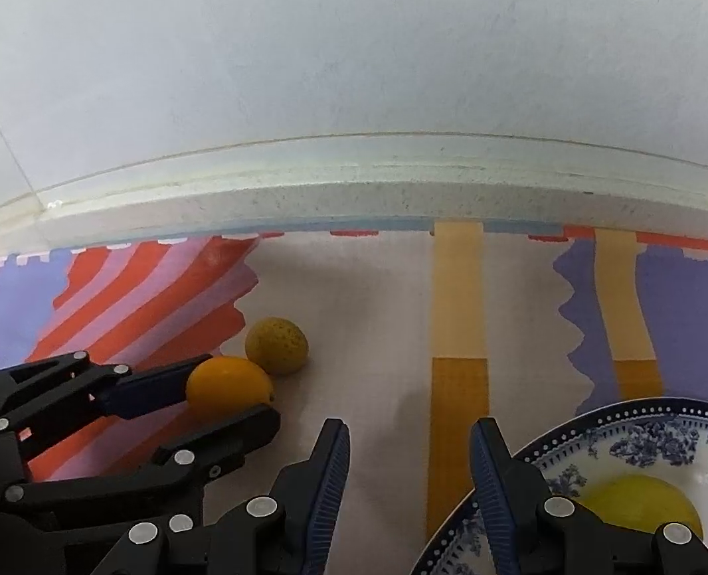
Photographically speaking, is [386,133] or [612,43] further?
[386,133]

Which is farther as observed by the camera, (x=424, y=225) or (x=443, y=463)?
(x=424, y=225)

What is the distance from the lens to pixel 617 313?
0.176 metres

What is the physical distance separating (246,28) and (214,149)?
0.076 metres

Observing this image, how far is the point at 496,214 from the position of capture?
200 mm

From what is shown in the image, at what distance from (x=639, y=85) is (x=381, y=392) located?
0.188m

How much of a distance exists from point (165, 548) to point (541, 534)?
0.252 ft

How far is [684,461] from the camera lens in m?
0.115

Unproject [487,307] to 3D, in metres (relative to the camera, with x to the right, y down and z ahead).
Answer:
(0.064, 0.009, 0.189)

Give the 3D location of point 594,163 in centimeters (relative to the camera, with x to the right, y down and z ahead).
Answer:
(12.0, -6.6, 17.7)

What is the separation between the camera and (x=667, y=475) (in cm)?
11.5

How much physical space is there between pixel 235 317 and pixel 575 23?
0.709 feet

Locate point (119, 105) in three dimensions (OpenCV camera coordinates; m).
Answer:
(-0.139, -0.106, 0.194)

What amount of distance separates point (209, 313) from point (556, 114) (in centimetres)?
20.5

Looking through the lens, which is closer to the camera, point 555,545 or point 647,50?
point 555,545

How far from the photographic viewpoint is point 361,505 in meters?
0.141

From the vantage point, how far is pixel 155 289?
23.5 cm

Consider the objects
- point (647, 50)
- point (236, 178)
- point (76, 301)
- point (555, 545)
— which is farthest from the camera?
point (76, 301)

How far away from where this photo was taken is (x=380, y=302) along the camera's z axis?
19.9cm

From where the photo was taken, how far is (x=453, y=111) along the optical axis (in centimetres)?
17.8

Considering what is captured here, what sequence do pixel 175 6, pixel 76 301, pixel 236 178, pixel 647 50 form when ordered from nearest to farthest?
1. pixel 647 50
2. pixel 175 6
3. pixel 236 178
4. pixel 76 301

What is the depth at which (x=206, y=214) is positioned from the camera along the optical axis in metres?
0.232

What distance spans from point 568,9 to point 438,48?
0.199ft
